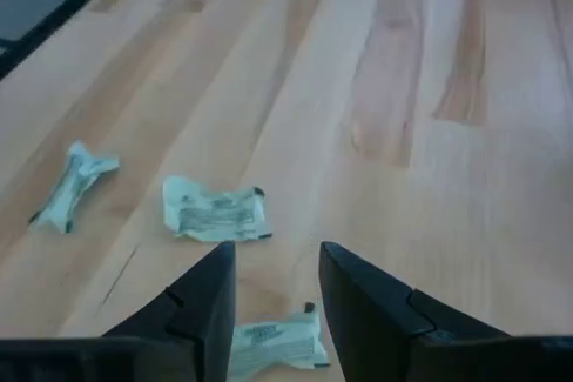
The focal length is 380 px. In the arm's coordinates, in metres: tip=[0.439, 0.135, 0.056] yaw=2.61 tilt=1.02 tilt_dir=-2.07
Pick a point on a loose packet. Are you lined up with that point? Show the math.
Loose packet: pixel (276, 342)
Spot straight below the gripper: (282, 327)
Gap right in the picture ≈ -0.003 m
Gap up in the picture ≈ -0.006 m
Picture right, in the arm's axes = (cos(yaw), sin(yaw)) = (cos(2.61), sin(2.61)) = (-0.862, 0.507)
Picture up, in the arm's axes = (-sin(yaw), cos(yaw)) = (-0.507, -0.862)
Move = gap right * picture right + gap up * picture up = -0.003 * (-0.862, 0.507) + (-0.006) * (-0.507, -0.862) = (0.006, 0.004) m
Goal = tip + move = (0.439, 0.135) + (0.006, 0.004) = (0.445, 0.139) m
Length of the move = sqrt(0.006^2 + 0.004^2) = 0.007 m
Lined up (within 0.02 m)? 0.007 < 0.02, so yes
